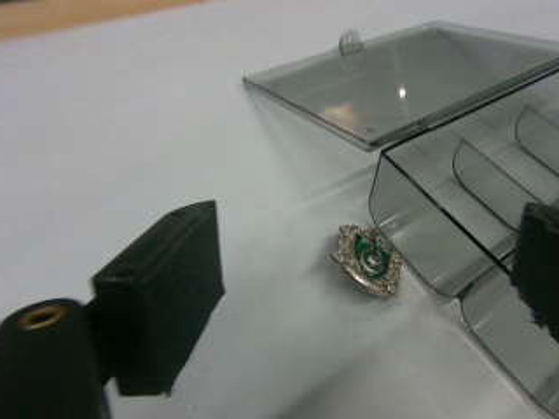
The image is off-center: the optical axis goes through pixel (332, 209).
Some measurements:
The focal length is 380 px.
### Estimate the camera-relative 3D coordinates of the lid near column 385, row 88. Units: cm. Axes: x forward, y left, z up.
(25.9, -3.6, 8.3)

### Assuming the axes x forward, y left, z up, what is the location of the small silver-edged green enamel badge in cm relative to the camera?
(16.4, -1.6, -2.1)

